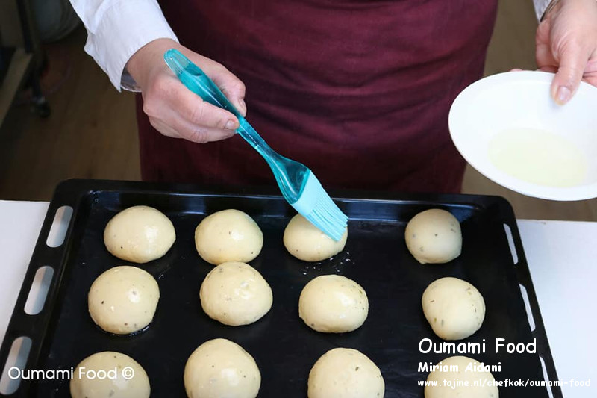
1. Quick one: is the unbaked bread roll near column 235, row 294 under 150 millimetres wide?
Yes
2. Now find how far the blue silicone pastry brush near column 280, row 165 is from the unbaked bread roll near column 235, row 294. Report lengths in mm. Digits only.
118
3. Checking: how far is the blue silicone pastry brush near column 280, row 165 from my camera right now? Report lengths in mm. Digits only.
837
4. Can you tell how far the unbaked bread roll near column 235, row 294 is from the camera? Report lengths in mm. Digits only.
838
